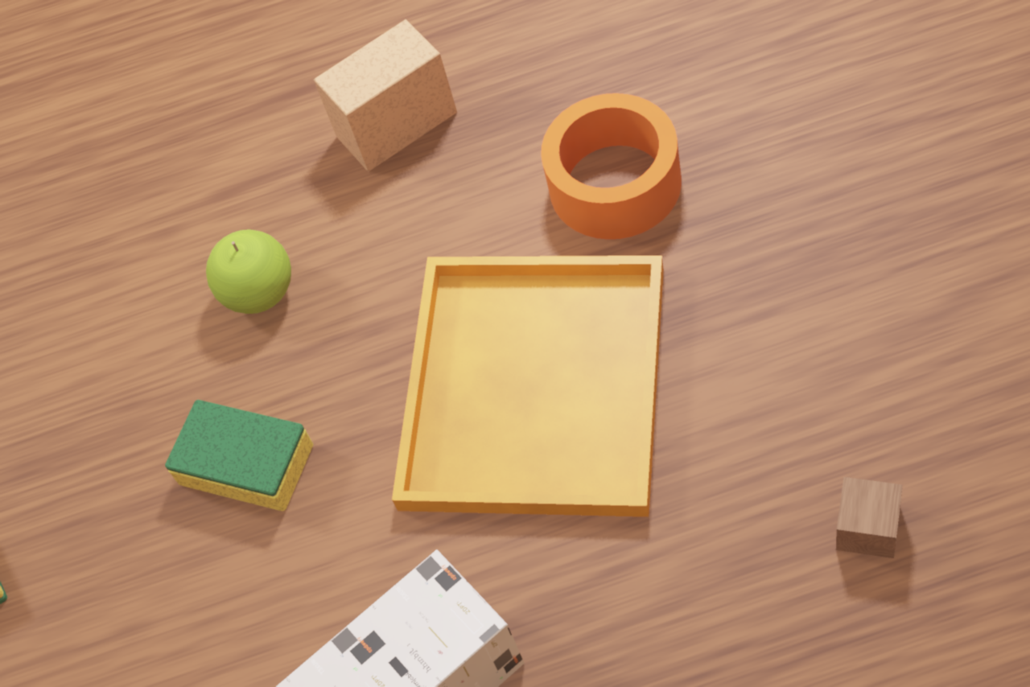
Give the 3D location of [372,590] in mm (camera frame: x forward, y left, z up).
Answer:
(1118, 98, -171)

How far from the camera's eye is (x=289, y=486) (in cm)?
115.6

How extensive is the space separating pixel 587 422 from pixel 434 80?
12.38 inches

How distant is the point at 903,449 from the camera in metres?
1.110

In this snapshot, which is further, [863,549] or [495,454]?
[495,454]

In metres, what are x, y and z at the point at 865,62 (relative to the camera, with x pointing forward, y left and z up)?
(1.285, -0.279, 0.224)

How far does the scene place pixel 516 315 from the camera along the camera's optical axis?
3.973 ft

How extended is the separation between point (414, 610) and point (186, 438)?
9.66 inches

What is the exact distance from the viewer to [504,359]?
1193mm

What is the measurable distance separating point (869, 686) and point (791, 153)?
1.403ft

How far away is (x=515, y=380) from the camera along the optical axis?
118.2cm

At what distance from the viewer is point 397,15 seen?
54.70 inches

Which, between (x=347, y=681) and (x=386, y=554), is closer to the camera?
(x=347, y=681)

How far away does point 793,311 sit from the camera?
3.868 ft

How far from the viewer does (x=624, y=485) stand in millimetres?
1126

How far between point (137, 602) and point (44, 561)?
8.3 cm

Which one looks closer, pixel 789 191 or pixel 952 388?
pixel 952 388
